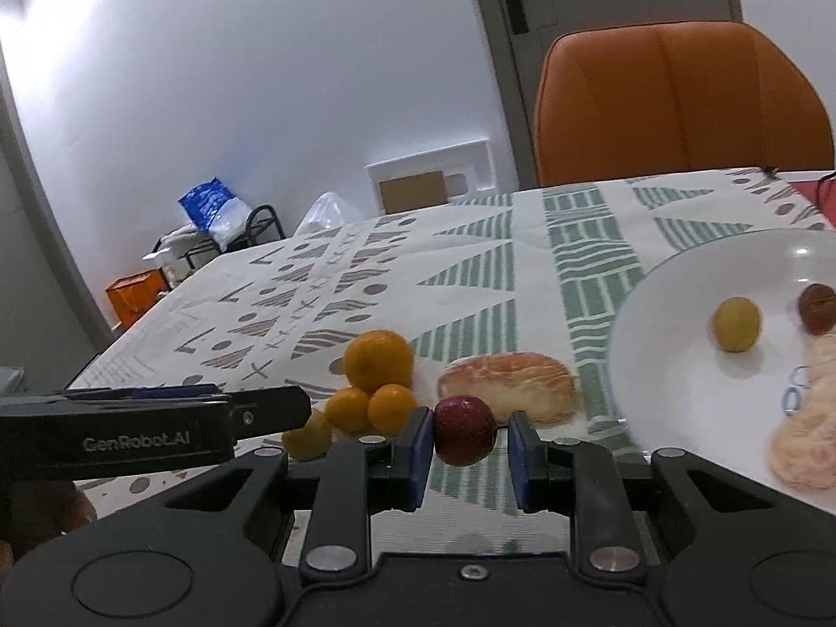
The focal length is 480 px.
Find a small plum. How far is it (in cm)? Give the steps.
Location: (463, 429)
Edge pixels: (466, 395), (466, 466)
Span in the image = 466 - 395 = 71 px
Physical span: about 2.0 cm
Distance from the camera = focal length * physical span / span in the image = 480 * 2.0 / 71 = 13.5 cm
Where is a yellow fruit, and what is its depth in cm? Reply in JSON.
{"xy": [736, 323], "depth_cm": 20.6}
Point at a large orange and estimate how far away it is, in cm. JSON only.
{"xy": [377, 359], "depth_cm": 24.3}
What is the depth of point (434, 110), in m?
1.586
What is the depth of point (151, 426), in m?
0.110
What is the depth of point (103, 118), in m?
1.702
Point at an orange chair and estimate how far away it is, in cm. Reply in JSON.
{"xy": [681, 103], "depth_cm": 64.4}
